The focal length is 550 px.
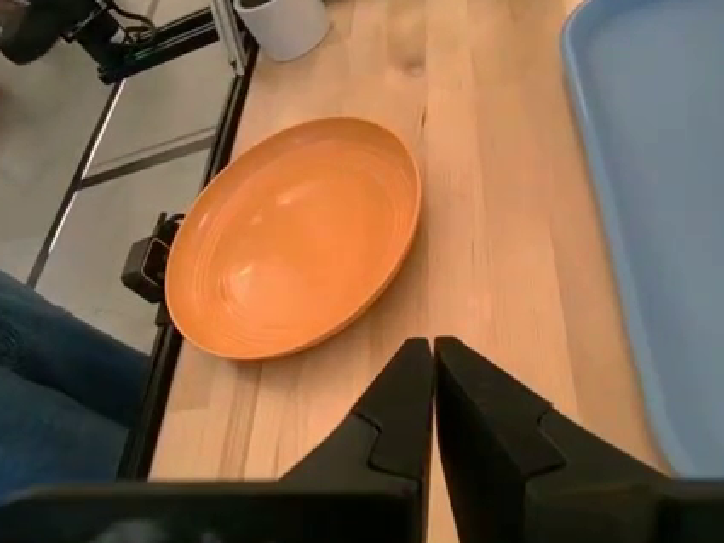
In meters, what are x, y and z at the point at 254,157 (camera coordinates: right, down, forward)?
(-0.107, -0.115, 0.558)

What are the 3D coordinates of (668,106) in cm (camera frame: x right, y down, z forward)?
(23.6, -12.7, 41.0)

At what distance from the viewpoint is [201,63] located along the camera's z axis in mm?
2888

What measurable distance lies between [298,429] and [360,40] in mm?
460

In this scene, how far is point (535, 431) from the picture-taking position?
2.61 inches

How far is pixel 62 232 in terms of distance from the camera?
260.5cm

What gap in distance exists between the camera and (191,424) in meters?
0.450

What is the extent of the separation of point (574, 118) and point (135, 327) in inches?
74.43

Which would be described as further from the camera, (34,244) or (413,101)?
(34,244)

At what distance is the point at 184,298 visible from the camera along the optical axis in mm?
494

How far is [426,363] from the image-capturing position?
9.2 centimetres

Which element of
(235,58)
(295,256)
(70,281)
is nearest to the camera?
(295,256)

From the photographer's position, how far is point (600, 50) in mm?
468

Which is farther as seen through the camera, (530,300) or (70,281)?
(70,281)

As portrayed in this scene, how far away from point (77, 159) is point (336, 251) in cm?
289.7

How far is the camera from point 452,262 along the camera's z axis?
42.4 centimetres

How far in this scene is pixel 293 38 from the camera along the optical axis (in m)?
0.669

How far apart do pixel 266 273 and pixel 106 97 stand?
3147mm

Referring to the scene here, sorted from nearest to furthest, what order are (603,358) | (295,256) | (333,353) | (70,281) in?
(603,358)
(333,353)
(295,256)
(70,281)

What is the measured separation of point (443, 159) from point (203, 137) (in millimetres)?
2204

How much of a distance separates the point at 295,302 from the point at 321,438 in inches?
4.76

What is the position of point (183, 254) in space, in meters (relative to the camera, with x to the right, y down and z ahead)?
(-0.166, -0.016, 0.519)
